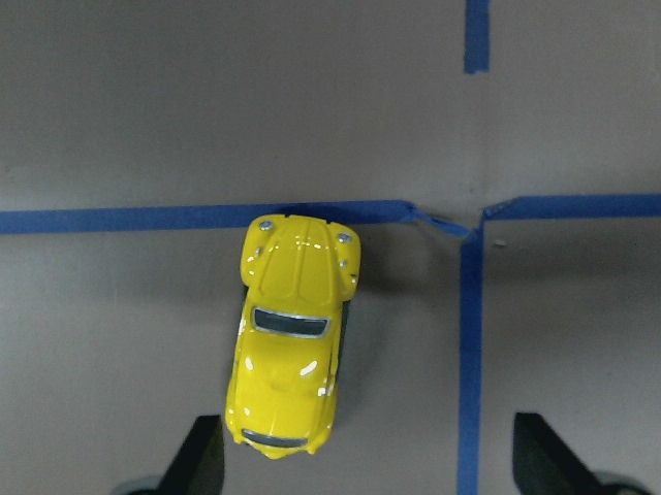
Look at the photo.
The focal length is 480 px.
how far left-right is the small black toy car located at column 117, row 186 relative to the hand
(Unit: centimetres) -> not found
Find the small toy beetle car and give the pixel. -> column 292, row 344
